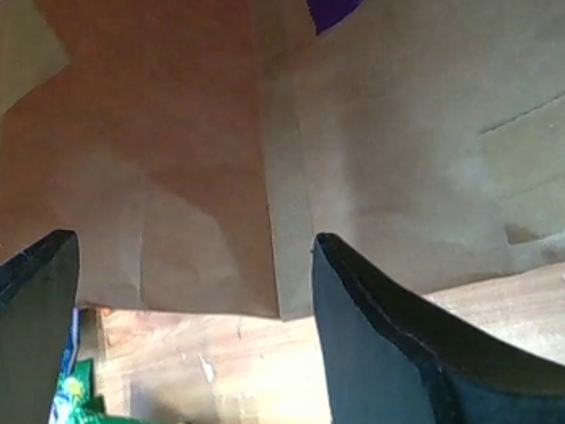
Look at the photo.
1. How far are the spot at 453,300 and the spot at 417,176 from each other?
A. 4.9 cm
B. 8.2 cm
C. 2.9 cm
A
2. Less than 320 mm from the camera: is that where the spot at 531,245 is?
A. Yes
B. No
A
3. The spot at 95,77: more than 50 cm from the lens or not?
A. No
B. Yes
A
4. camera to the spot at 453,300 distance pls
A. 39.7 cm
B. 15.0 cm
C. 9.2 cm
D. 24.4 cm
D
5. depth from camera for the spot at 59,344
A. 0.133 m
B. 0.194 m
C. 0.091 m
A
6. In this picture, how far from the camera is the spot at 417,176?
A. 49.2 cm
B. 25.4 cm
B
